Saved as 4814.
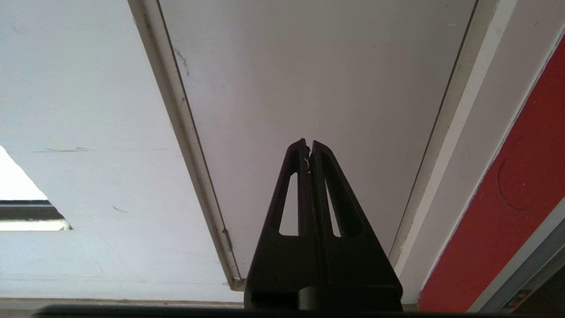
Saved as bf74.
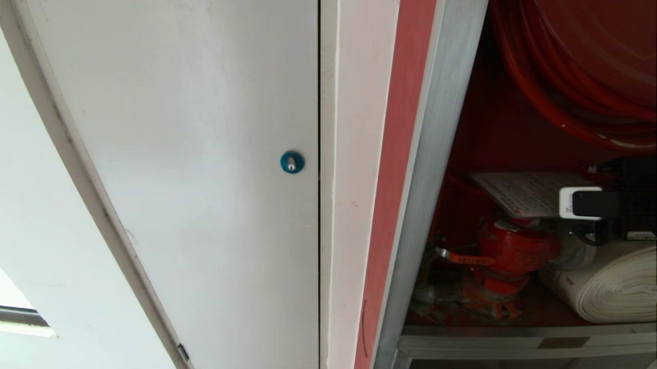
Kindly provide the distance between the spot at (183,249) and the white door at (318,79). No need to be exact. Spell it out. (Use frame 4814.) six hundred sixty-three millimetres
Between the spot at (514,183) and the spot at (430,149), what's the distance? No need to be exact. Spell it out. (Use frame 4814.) one hundred sixty-three millimetres
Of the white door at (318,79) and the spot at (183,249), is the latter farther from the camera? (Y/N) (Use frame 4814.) Y
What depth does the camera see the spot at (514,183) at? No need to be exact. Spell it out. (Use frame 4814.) five hundred thirty-six millimetres
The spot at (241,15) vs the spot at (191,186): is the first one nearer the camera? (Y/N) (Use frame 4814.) Y
